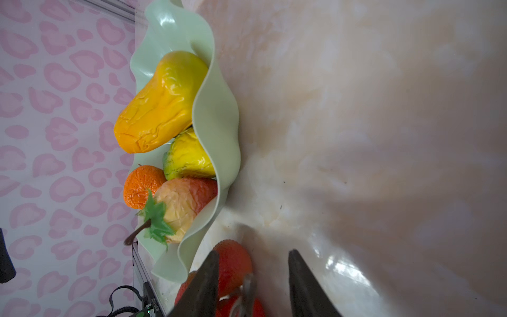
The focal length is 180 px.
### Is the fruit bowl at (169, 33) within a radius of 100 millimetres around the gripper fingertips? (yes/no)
No

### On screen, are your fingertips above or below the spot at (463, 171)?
Below

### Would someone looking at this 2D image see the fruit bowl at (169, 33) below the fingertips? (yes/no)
No

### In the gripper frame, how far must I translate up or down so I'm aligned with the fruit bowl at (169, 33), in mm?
110 millimetres up

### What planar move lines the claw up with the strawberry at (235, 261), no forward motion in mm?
12 millimetres to the left, 47 millimetres down

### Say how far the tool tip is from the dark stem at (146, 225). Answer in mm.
84 millimetres

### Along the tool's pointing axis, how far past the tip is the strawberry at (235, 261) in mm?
32 millimetres

